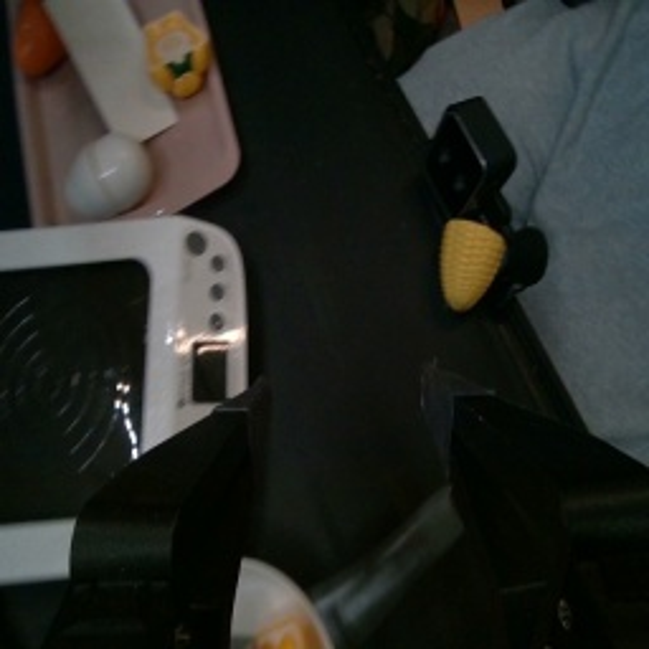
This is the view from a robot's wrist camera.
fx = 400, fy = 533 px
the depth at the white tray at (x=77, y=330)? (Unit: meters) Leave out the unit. 0.24
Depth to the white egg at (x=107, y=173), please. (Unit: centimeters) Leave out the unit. 27
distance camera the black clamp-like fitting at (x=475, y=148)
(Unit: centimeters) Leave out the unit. 24
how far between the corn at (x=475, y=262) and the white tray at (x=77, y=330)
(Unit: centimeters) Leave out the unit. 24
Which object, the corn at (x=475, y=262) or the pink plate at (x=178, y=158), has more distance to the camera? pink plate
